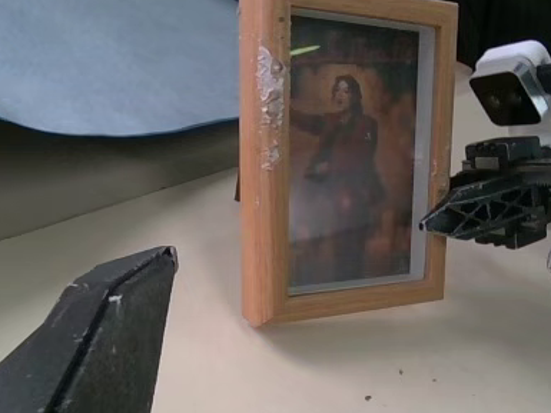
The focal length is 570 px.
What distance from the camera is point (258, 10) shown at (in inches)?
11.04

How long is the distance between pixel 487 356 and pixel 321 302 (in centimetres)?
12.2

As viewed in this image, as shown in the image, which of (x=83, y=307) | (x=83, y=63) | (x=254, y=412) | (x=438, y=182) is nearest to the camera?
(x=83, y=307)

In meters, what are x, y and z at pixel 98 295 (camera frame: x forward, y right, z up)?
(0.079, -0.024, -0.012)

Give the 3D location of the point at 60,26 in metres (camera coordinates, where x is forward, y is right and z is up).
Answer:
(0.479, -0.174, 0.147)

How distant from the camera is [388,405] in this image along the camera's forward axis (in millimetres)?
291

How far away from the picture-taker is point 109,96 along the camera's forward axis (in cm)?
40.4

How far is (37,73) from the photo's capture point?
0.40 m

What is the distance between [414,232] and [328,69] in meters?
0.11

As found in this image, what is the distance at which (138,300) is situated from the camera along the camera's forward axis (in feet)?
0.28

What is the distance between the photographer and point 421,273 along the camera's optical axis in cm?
34.0

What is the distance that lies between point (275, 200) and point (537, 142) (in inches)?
6.75

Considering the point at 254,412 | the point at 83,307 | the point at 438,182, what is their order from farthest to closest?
the point at 438,182 > the point at 254,412 > the point at 83,307

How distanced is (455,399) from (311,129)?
0.17 m

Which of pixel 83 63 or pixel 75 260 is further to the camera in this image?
pixel 83 63

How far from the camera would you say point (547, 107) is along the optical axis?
13.15 inches

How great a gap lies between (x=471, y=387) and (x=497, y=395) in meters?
0.02

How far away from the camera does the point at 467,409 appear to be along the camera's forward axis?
30.3 cm

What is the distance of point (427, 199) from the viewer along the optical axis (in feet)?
1.10

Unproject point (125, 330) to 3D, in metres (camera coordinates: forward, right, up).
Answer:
(0.080, -0.021, -0.017)

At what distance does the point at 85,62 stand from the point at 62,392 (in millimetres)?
413

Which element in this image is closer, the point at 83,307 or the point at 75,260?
the point at 83,307

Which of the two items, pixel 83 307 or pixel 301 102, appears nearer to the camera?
pixel 83 307
